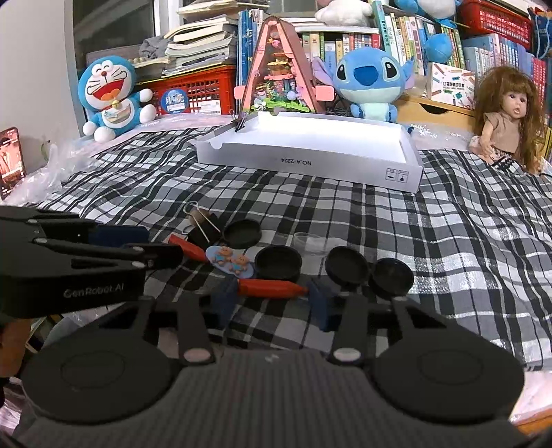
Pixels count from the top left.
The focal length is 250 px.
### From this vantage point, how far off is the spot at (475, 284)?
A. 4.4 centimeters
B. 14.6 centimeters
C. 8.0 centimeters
B

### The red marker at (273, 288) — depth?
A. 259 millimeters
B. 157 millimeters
B

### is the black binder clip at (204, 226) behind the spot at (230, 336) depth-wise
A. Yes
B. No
A

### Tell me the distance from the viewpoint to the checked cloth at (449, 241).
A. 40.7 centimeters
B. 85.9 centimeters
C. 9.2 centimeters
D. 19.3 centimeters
D

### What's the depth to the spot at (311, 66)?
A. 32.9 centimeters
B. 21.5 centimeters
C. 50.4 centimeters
C

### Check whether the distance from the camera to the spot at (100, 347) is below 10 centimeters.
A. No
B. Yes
B

